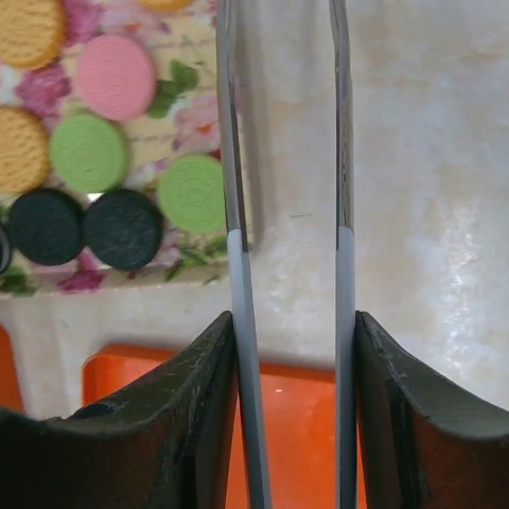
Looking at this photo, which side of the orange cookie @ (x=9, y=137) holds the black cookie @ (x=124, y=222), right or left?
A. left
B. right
B.
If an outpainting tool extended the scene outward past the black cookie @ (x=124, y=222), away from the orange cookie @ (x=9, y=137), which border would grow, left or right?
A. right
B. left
A.
